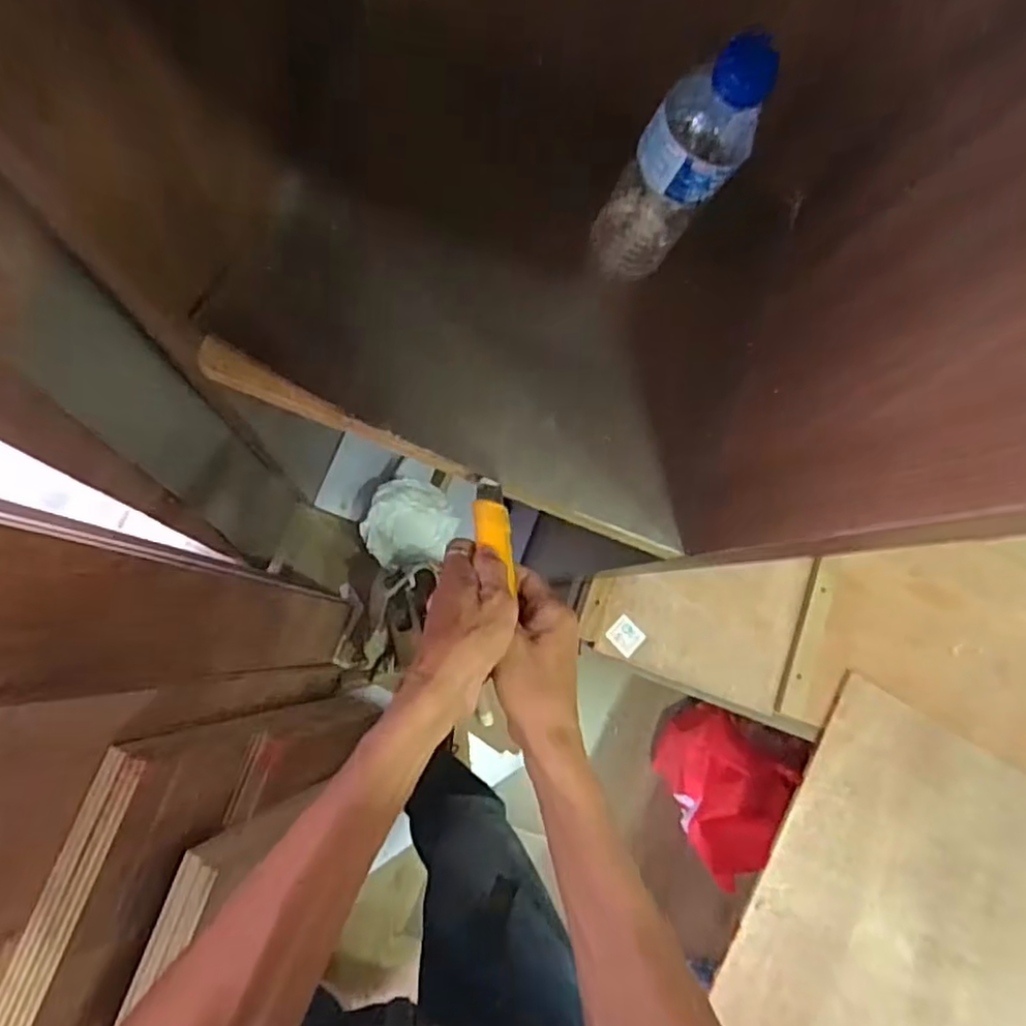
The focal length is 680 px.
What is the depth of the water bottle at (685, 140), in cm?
46.7
